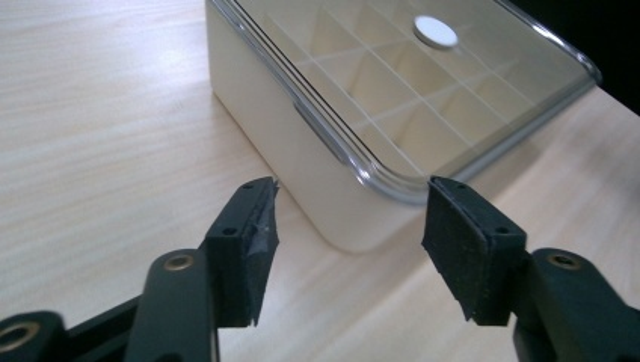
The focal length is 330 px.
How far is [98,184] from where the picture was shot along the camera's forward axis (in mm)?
192

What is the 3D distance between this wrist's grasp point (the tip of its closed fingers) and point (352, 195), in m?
0.05

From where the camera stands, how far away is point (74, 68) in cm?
23.5

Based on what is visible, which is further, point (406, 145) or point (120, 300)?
point (406, 145)

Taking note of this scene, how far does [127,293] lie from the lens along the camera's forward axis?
16.6 centimetres

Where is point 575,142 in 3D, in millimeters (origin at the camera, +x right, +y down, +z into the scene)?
(298, -45, 379)

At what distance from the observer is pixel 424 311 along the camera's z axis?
0.675 feet

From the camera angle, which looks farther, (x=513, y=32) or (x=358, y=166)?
(x=513, y=32)

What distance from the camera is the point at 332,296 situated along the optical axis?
0.19 metres

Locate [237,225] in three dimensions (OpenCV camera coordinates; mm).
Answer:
(-19, 10, 75)

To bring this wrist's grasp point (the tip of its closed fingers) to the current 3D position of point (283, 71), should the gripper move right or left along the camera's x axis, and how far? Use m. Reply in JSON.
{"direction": "left", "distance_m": 0.029}

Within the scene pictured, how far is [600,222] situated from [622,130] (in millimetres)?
209

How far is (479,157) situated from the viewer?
180mm

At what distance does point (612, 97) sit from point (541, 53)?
0.922 feet

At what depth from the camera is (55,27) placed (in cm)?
25.1

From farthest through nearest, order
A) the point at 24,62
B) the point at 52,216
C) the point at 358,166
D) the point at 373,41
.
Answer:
the point at 373,41, the point at 24,62, the point at 52,216, the point at 358,166

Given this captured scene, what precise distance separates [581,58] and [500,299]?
316 mm

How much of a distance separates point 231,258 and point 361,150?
0.10 m

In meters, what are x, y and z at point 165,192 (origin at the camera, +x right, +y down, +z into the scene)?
(-0.095, 0.007, 0.201)

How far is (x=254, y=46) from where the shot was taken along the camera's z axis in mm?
176

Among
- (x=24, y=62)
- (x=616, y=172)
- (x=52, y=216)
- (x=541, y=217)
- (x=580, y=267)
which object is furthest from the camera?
(x=616, y=172)

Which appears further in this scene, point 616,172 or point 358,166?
point 616,172

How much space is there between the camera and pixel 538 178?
0.32 meters

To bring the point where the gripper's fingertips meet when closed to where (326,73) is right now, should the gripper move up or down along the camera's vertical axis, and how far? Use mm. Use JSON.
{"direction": "up", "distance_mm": 83}

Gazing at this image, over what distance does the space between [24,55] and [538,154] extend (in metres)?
0.46

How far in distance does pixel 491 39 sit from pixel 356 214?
0.28 m

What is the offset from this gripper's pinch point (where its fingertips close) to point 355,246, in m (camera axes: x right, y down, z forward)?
(0.012, 0.033, 0.089)
